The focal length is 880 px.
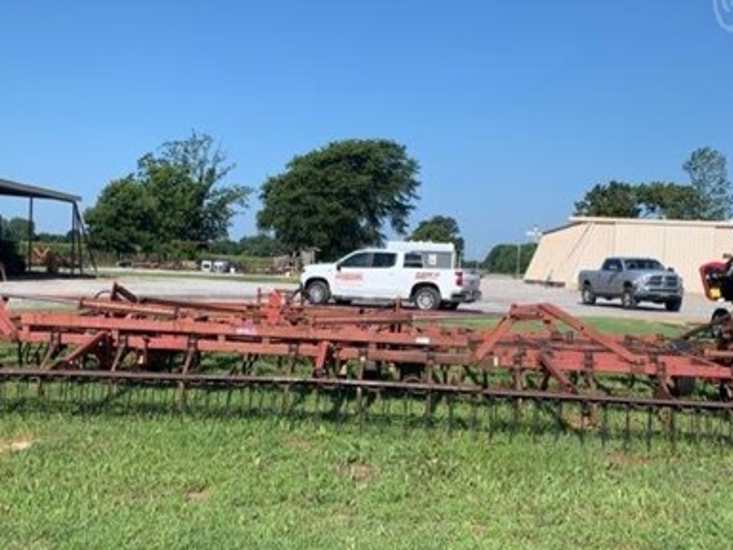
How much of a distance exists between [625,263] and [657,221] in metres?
23.1

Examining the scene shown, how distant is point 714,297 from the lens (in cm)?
1613

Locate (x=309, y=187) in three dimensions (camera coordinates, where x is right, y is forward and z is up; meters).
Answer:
(-4.67, 72.17, 7.11)

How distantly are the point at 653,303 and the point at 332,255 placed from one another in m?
43.1

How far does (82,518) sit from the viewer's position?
4175 mm

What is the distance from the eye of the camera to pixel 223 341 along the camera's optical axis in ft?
23.7

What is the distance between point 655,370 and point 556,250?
56684 millimetres

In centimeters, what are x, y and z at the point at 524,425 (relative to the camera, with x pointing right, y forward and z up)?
(114, 632, -108)

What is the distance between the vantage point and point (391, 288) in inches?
945

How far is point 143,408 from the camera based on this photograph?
6446 millimetres

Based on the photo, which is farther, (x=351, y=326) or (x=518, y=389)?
(x=351, y=326)

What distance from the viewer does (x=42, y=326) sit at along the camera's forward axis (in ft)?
23.9

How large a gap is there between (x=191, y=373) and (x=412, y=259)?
17.6 m

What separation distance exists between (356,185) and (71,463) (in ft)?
220

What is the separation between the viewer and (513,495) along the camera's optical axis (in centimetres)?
480

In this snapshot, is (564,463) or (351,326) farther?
(351,326)

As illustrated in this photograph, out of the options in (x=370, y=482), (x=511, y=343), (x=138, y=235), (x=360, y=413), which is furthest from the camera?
(x=138, y=235)

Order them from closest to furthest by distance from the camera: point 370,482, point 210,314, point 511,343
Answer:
point 370,482 < point 511,343 < point 210,314

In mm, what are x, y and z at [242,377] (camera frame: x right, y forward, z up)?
(-899, 6357, -748)

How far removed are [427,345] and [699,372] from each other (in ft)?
6.96

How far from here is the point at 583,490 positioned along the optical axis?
4.95 metres

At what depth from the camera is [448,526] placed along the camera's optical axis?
4.30 metres

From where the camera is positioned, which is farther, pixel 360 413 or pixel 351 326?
pixel 351 326
